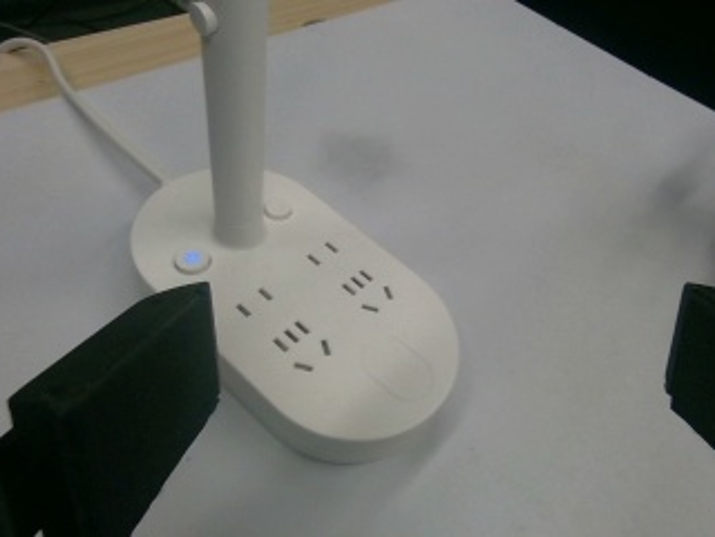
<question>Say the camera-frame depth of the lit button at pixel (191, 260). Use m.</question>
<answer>0.230 m</answer>
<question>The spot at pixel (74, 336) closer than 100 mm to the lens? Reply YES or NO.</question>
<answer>NO</answer>
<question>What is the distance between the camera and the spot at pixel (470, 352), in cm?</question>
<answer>26.3 cm</answer>
